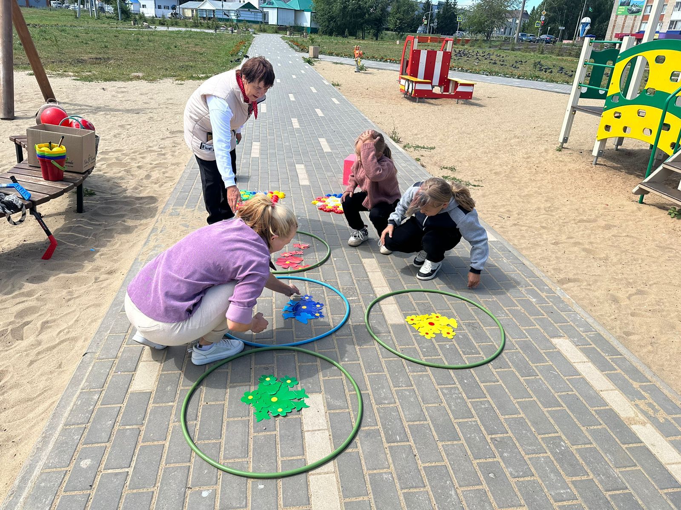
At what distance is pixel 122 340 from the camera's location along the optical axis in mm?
3443

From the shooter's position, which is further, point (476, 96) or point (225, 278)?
point (476, 96)

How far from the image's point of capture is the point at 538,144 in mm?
10852

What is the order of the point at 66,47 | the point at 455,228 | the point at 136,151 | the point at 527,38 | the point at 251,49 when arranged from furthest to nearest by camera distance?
the point at 527,38, the point at 251,49, the point at 66,47, the point at 136,151, the point at 455,228

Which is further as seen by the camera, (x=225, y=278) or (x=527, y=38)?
(x=527, y=38)

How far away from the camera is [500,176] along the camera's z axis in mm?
8555

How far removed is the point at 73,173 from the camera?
18.7 ft

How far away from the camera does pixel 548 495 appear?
96.7 inches

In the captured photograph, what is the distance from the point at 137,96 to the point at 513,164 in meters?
10.9

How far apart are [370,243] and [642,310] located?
2.79 m

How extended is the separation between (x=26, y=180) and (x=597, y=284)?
21.2ft

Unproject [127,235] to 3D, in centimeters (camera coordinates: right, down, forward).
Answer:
(-252, -23, 542)

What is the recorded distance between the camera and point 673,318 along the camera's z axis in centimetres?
430

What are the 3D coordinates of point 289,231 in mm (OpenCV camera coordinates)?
(-326, -151, 2932)

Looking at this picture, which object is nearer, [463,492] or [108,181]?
[463,492]

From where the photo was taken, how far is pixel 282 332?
365cm

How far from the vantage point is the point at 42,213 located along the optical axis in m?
5.93

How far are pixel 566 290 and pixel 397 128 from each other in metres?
8.28

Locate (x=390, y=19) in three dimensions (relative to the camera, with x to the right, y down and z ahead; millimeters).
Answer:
(8239, -39146, 76062)

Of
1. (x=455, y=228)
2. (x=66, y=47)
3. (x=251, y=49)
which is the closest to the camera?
(x=455, y=228)

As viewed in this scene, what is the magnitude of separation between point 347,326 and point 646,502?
7.19 ft

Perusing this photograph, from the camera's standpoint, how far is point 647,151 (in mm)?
10531

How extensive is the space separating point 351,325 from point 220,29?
64585 mm
